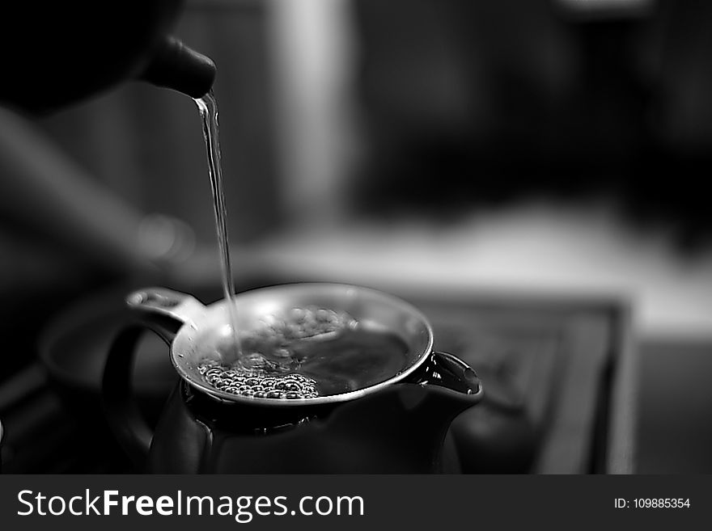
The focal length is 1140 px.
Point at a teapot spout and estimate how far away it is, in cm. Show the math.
Position in the image: (450, 381)
Edge pixels: (422, 365), (481, 398)
Size in the image = √((481 - 422)² + (398 - 365)²) = 68 px
Actual size ≈ 2.0 cm
Distance from the camera = focal length × actual size / size in the image = 1140 × 2.0 / 68 = 33.5 cm
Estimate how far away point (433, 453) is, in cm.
34.2
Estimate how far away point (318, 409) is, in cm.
32.7
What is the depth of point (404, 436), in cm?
33.7
